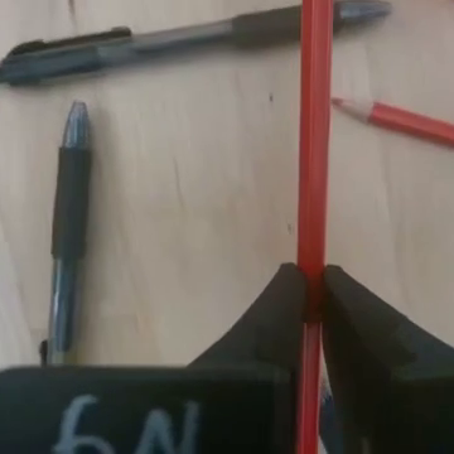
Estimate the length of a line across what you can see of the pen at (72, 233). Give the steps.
Physical size: about 1.1 cm
Edge pixels: (52, 232), (84, 235)
Size in pixels = sqrt((84 - 52)^2 + (235 - 232)^2) = 32 px
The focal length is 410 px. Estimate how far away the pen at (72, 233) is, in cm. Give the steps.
Distance from the camera = focal length * physical size / size in pixels = 410 * 1.1 / 32 = 14.1 cm
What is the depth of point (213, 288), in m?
0.153
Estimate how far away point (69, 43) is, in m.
0.139
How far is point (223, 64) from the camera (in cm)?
14.4
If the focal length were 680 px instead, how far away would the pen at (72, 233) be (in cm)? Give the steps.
Distance from the camera = focal length * physical size / size in pixels = 680 * 1.1 / 32 = 23.4 cm
